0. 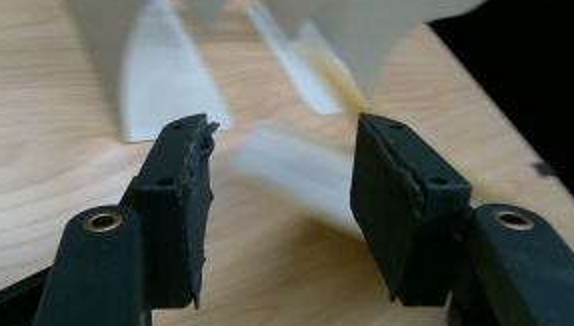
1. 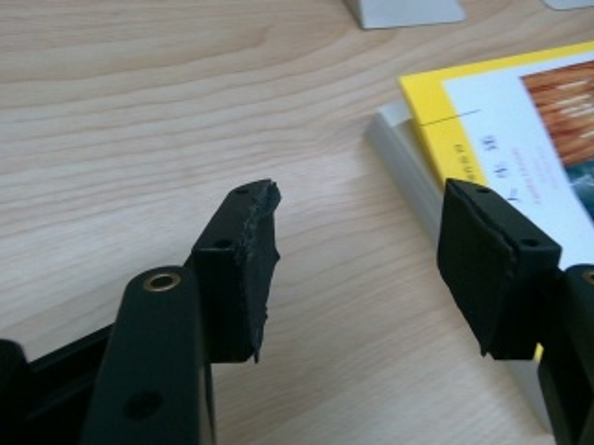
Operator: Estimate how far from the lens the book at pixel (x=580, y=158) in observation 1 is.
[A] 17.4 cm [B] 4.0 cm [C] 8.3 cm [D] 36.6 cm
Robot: [A] 17.4 cm
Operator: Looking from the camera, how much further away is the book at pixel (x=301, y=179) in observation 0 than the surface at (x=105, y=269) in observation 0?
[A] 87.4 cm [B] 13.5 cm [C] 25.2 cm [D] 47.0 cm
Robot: [C] 25.2 cm
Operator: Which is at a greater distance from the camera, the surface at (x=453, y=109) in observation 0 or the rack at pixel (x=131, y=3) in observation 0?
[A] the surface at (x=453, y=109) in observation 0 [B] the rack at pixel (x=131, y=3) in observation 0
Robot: [A] the surface at (x=453, y=109) in observation 0
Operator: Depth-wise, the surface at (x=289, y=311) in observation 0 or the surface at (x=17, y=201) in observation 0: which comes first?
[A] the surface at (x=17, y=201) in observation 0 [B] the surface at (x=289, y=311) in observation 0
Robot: [A] the surface at (x=17, y=201) in observation 0
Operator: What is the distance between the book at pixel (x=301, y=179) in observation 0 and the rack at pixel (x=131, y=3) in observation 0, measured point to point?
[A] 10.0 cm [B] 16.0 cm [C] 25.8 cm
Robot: [B] 16.0 cm
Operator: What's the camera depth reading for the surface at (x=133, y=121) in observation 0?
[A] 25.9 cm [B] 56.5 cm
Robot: [A] 25.9 cm
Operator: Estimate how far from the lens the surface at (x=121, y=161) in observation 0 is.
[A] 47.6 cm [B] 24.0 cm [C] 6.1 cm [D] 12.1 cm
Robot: [B] 24.0 cm
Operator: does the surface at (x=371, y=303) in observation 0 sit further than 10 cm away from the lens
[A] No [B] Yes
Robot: [B] Yes
